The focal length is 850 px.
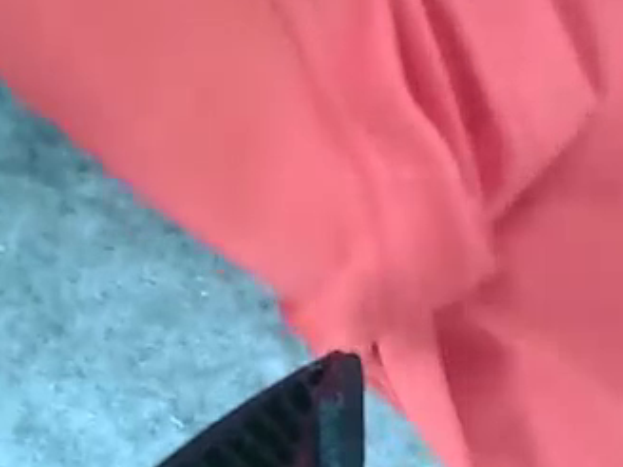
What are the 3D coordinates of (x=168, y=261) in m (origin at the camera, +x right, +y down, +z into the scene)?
(-0.025, 0.005, 0.157)

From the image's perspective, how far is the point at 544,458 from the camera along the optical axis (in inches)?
5.52

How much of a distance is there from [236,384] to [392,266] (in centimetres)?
5.5

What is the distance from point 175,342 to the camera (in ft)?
0.545

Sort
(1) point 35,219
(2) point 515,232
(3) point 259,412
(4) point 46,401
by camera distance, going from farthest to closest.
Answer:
1. (4) point 46,401
2. (1) point 35,219
3. (2) point 515,232
4. (3) point 259,412

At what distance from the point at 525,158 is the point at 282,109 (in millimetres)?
36

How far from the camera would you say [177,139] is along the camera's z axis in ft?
0.406

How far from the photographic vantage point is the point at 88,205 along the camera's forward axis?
15.3cm

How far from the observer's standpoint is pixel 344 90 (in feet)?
0.395

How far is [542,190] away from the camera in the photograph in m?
0.128

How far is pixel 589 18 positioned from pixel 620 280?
0.140 ft

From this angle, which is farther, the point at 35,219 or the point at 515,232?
the point at 35,219

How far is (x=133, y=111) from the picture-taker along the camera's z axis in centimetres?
12.2

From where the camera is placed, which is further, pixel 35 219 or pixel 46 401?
pixel 46 401

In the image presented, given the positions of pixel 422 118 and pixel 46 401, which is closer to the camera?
pixel 422 118

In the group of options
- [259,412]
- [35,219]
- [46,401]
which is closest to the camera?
[259,412]

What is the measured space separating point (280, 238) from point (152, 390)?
6.0 centimetres

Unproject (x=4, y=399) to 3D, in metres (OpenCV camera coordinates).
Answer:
(-0.061, 0.033, 0.181)

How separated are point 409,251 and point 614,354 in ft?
0.135

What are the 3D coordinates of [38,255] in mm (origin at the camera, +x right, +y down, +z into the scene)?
(-48, 4, 160)

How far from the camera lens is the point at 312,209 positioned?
0.416ft

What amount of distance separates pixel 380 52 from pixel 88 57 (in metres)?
0.039

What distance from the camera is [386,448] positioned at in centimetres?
17.3
